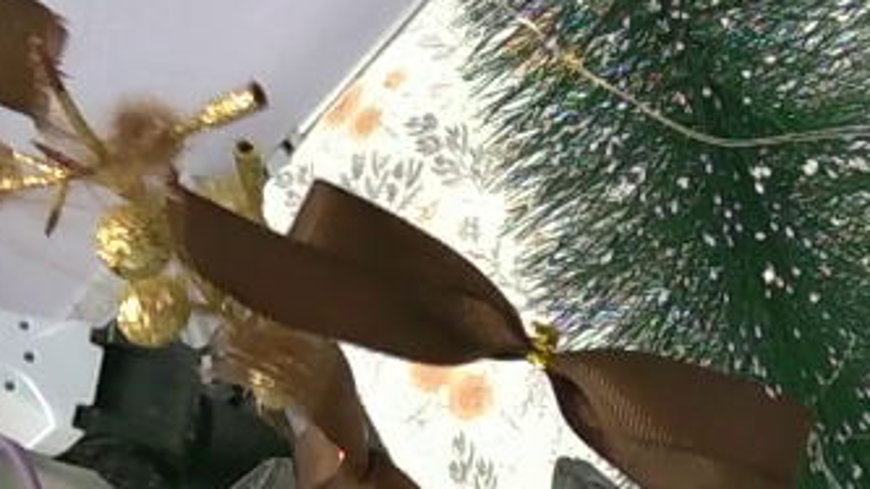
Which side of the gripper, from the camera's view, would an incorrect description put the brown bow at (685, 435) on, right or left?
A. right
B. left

B.

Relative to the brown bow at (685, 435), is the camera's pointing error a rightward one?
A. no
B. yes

A.

